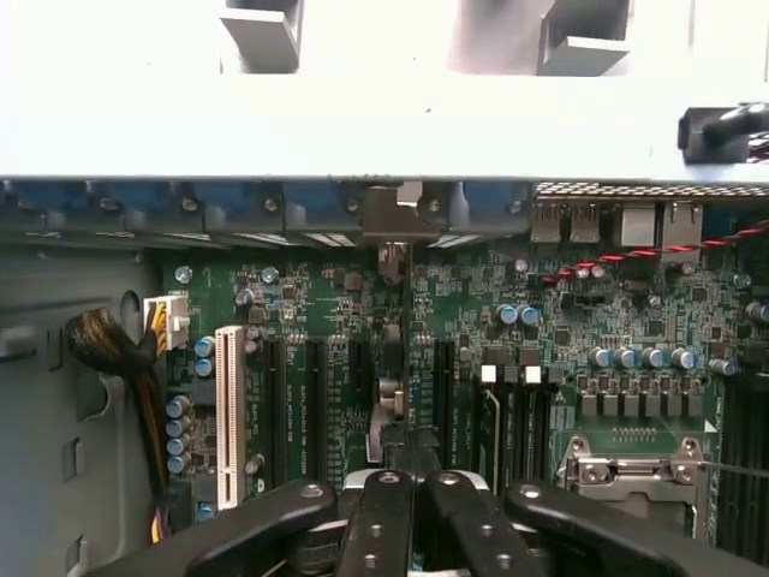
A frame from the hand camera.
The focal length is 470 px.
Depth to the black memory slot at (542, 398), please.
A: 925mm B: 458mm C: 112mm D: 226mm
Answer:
D
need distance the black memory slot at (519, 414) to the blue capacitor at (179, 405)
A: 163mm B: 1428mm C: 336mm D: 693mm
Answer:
A
